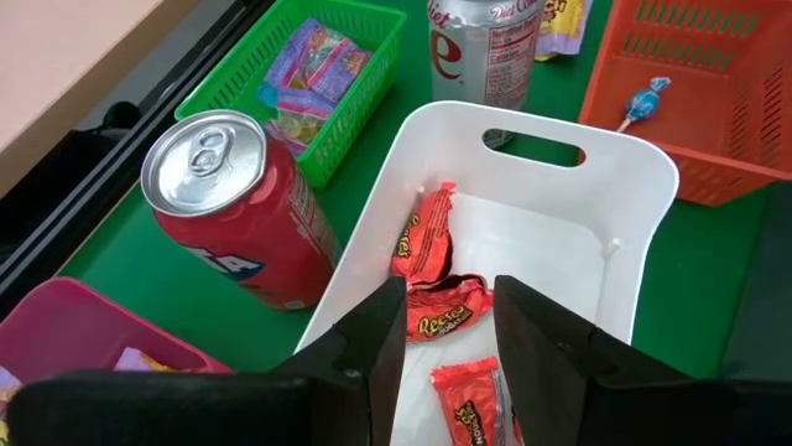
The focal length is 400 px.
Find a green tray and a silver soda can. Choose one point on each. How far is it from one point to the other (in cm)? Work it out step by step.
Green tray: at (369, 24), depth ≈ 31.6 cm
Silver soda can: at (483, 30), depth ≈ 20.8 cm
Difference across the image ≈ 8.9 cm
Depth difference = 31.6 - 20.8 = 10.8 cm
Total distance = √(difference across the image² + depth difference²) = √(8.9² + 10.8²) = 14.0 cm
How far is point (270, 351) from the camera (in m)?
0.250
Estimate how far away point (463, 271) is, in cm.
25.5
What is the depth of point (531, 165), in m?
0.234
